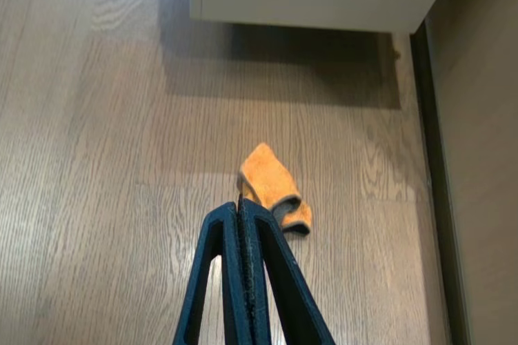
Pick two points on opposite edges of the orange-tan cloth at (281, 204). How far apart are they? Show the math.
Real size ≈ 15.7 cm
Edges: (247, 158), (304, 234)
Apparent size = √((304 - 247)² + (234 - 158)²) = 95 px
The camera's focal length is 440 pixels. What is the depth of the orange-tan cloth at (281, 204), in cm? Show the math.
Distance = focal length · real size / apparent size = 440 · 15.7 / 95 = 72.7 cm
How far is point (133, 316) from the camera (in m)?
0.675
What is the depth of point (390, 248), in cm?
72.6
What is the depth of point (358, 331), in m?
0.676
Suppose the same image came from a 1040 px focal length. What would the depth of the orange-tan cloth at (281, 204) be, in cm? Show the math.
Distance = focal length · real size / apparent size = 1040 · 15.7 / 95 = 171.9 cm
